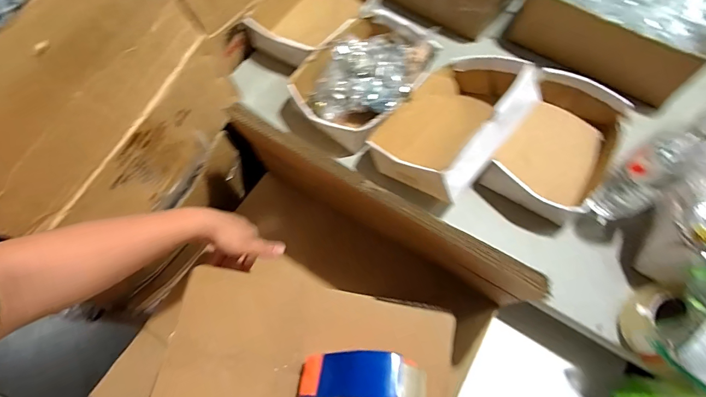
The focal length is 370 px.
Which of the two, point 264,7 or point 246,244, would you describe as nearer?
point 246,244

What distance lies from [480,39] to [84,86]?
2.244 ft

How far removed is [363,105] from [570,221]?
0.385 m

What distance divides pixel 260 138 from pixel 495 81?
1.327ft

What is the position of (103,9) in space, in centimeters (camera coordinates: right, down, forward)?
(-27.7, -20.9, 41.5)

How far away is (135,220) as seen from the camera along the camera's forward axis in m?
0.434

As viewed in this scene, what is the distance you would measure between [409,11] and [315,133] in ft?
1.126

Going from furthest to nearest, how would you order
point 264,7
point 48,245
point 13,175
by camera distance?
point 264,7 > point 13,175 > point 48,245

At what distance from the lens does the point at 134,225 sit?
1.406 feet

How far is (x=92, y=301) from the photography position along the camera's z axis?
596mm

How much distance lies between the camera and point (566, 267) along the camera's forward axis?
0.572m

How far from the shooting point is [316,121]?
61.7cm

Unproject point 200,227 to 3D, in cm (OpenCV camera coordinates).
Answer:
(-19.3, 3.6, 47.3)

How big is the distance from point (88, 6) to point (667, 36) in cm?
79.5

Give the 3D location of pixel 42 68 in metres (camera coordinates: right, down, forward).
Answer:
(-0.311, -0.130, 0.375)

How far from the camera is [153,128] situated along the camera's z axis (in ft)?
1.729

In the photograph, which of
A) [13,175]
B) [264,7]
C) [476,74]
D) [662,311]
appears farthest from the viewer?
[264,7]

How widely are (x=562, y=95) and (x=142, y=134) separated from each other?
2.228ft

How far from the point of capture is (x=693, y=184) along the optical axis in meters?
0.513

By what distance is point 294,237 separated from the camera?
0.686 m

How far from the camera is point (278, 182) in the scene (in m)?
0.712

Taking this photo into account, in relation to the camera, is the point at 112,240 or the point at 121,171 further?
the point at 121,171

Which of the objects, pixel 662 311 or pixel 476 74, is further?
pixel 476 74
